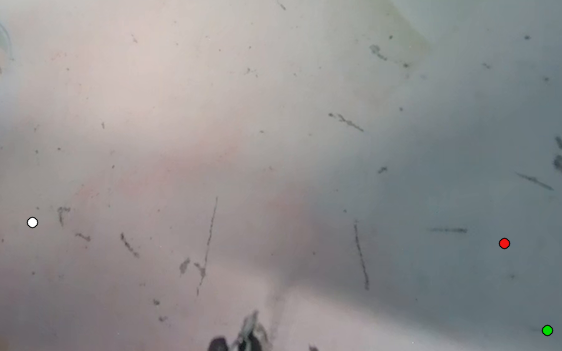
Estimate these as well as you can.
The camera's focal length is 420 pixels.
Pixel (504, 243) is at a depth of 12.9 cm.
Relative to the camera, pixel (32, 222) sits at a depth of 15.9 cm.
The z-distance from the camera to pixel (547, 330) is 12.8 cm.
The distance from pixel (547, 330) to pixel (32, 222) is 17.2 cm.
